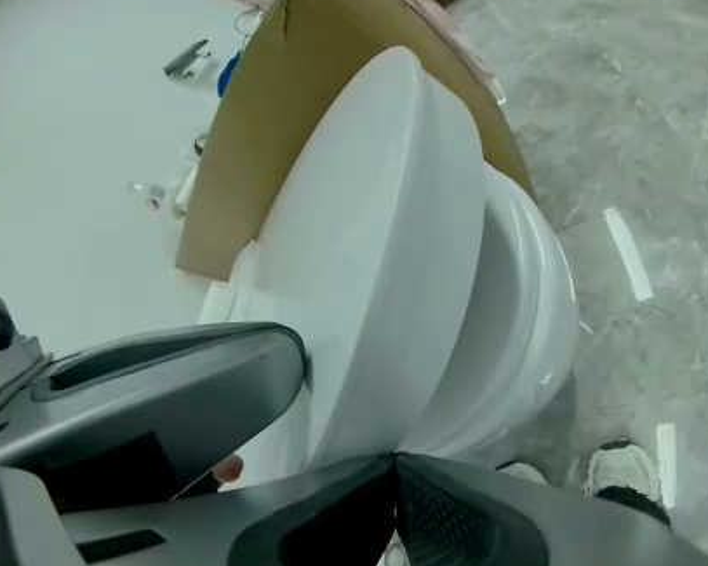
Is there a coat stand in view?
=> no
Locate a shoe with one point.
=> (623, 471)
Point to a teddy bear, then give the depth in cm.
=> not in view
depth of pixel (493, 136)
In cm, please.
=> 40.0
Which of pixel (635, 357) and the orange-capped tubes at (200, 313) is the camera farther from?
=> orange-capped tubes not visible
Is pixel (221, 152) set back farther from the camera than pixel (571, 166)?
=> no
